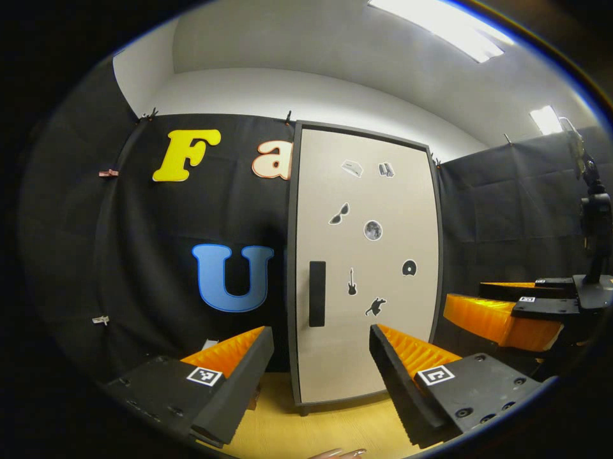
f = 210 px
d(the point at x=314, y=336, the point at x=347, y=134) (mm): 545
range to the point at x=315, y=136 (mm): 452
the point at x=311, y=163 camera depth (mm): 436
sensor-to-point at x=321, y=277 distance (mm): 387
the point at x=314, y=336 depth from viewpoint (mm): 381
